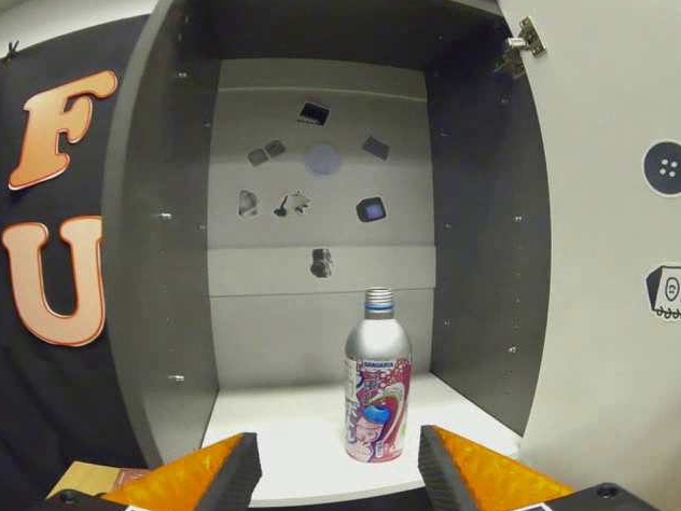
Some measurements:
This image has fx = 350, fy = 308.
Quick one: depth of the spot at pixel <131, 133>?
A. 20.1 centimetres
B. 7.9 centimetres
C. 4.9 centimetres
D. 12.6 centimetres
A

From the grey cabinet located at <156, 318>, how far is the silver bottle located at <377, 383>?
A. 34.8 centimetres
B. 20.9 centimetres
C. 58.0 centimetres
B

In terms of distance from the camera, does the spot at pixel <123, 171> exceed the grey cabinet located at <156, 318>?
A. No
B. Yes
A

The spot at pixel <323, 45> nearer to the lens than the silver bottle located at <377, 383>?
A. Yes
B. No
B

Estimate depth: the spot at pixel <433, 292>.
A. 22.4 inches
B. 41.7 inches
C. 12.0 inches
A

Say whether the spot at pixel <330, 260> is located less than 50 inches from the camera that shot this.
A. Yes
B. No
A

